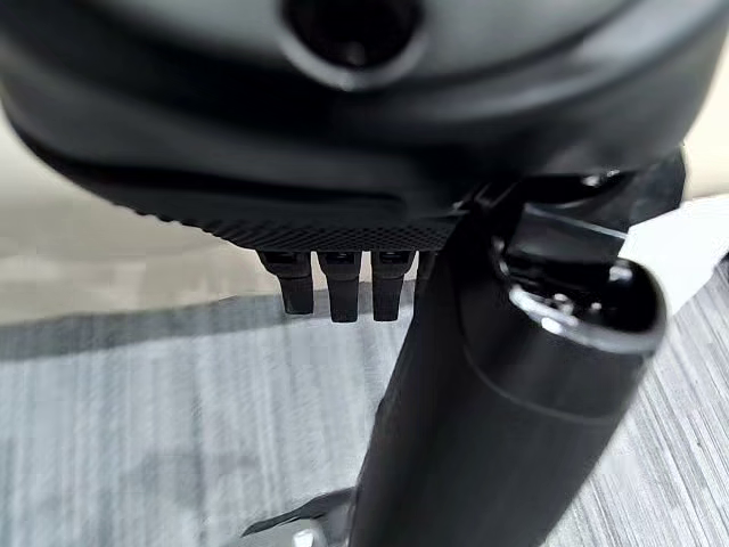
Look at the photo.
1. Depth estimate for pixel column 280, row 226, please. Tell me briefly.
About 0.072 m from the camera.
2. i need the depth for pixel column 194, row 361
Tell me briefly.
Close to 0.593 m.
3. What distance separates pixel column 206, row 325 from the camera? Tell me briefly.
0.616 m, roughly.
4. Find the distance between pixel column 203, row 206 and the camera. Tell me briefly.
Its depth is about 0.063 m.
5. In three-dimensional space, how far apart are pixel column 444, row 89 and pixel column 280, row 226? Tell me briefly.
approx 0.041 m
